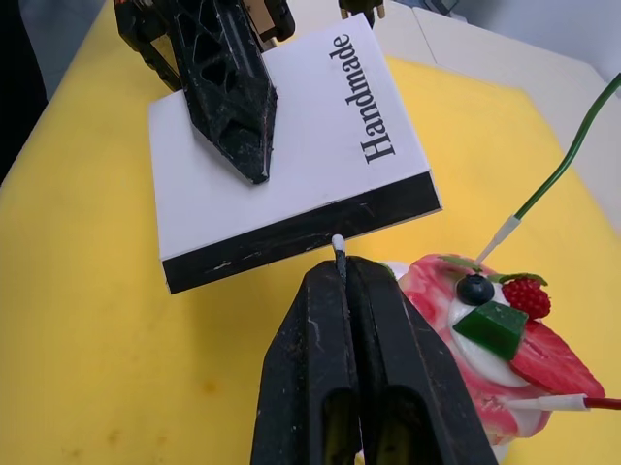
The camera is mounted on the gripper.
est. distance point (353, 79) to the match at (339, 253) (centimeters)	5.7
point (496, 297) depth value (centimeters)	16.1
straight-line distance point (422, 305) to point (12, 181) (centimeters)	21.1
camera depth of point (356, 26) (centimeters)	12.5
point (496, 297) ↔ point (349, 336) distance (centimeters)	12.0
